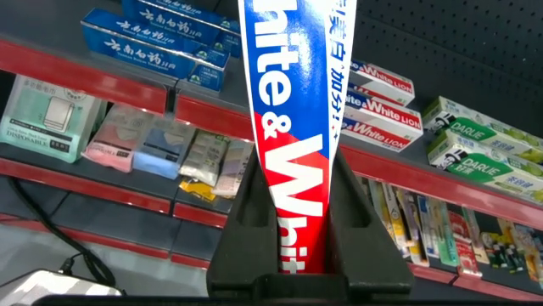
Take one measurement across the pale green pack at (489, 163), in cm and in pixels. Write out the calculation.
Real span ≈ 5.8 cm
Edge pixels: (482, 183), (495, 149)
Apparent span = sqrt((495 - 482)^2 + (183 - 149)^2) = 36 px
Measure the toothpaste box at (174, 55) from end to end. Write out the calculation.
Real span ≈ 18.2 cm
Edge pixels: (83, 26), (224, 71)
Apparent span = sqrt((224 - 83)^2 + (71 - 26)^2) = 148 px
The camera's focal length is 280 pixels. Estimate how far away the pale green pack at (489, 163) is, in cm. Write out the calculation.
Depth = focal length * real span / apparent span = 280 * 5.8 / 36 = 45.1 cm
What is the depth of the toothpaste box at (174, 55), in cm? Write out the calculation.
Depth = focal length * real span / apparent span = 280 * 18.2 / 148 = 34.4 cm
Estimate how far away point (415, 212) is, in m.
0.884
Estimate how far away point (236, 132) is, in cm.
40.7
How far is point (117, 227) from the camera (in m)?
1.018
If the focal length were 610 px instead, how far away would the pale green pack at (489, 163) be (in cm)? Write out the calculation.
Depth = focal length * real span / apparent span = 610 * 5.8 / 36 = 98.3 cm
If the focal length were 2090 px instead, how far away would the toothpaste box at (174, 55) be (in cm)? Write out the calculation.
Depth = focal length * real span / apparent span = 2090 * 18.2 / 148 = 257.0 cm
